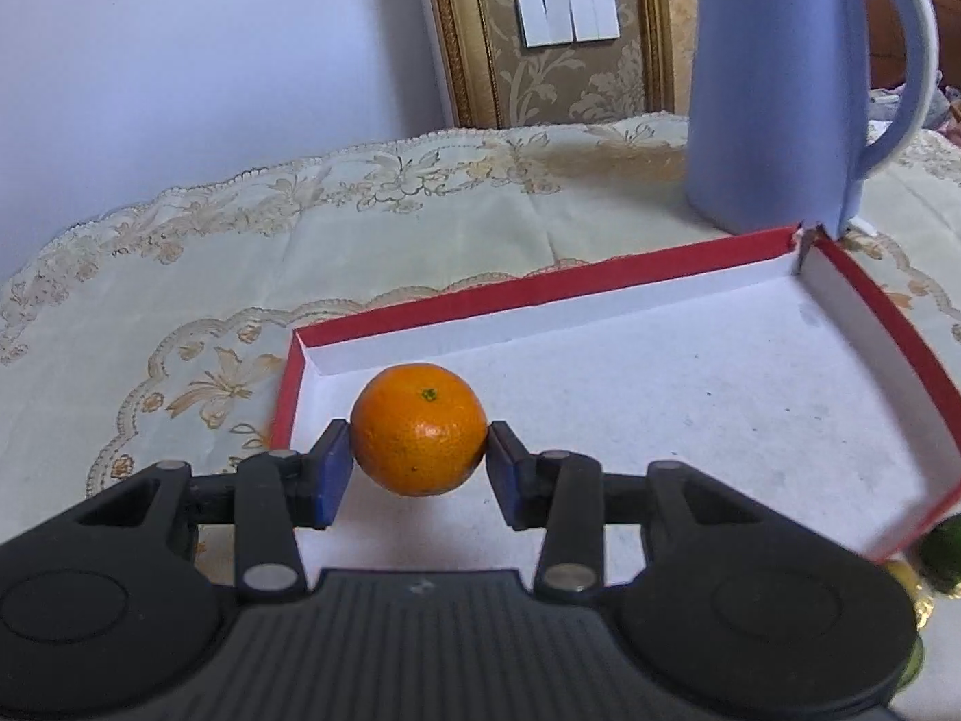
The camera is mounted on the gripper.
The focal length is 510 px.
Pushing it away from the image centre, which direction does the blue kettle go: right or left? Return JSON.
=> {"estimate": "right"}
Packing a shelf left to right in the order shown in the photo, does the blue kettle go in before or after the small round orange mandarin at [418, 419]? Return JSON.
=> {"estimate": "after"}
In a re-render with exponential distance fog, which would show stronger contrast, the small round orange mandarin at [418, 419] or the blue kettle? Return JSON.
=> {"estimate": "the small round orange mandarin"}
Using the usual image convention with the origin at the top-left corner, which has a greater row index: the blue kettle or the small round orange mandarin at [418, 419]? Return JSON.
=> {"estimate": "the small round orange mandarin"}
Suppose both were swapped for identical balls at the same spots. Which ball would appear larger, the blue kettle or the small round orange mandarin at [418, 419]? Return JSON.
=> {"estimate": "the small round orange mandarin"}
